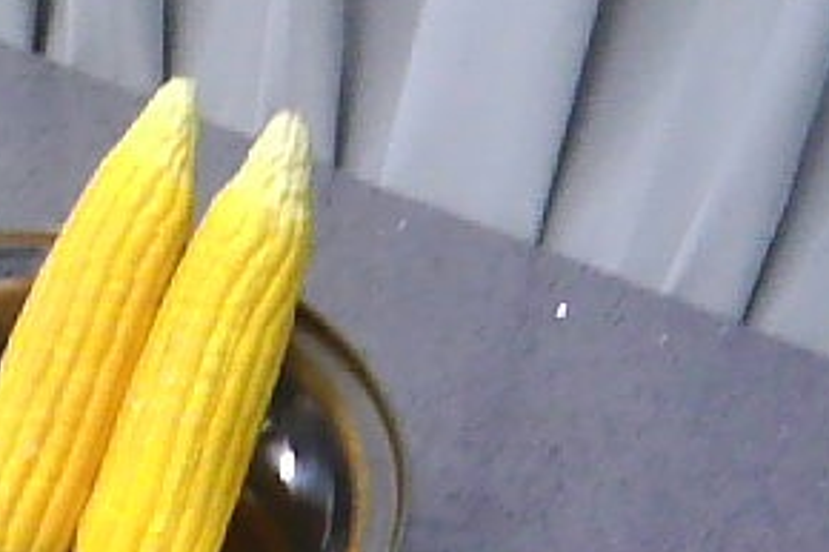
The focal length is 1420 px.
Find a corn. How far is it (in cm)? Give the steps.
Pixel: (32, 453)
Opposite edges: (19, 318), (131, 361)
Size in pixels = √((131 − 19)² + (361 − 318)²) = 120 px
Physical size ≈ 4.0 cm
Depth = focal length × physical size ÷ size in pixels = 1420 × 4.0 ÷ 120 = 47.3 cm
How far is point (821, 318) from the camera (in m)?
0.777
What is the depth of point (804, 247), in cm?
76.1
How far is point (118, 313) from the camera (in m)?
0.483
